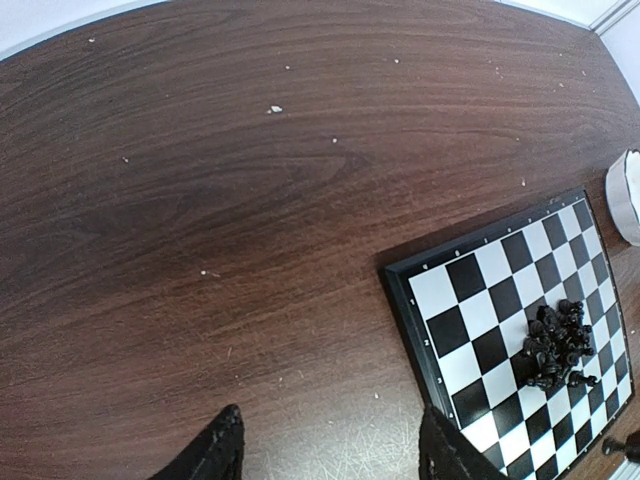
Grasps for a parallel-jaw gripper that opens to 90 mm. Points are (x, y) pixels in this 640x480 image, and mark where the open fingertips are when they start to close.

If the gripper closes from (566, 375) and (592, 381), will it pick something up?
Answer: Yes

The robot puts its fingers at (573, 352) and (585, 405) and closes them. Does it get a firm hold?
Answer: No

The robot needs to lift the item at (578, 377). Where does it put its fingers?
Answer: [[576, 394], [583, 362]]

